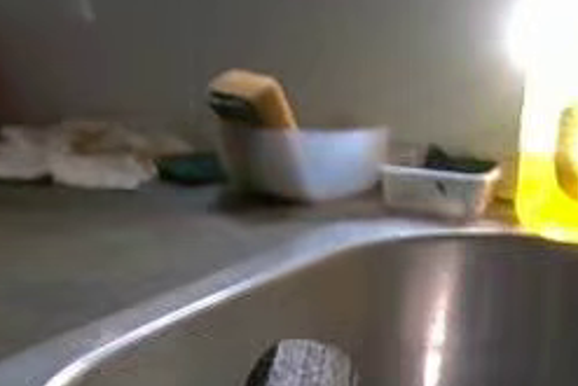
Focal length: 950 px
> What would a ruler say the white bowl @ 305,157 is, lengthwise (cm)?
around 12 cm
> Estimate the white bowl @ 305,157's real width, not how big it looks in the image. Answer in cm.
It measures about 5 cm.
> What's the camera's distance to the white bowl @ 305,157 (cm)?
The camera is 69 cm from the white bowl @ 305,157.
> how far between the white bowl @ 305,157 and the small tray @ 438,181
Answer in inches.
Close to 4 in.
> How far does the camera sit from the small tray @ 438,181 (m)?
Looks like 0.69 m.
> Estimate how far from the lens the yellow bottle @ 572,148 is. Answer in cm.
Approximately 65 cm.
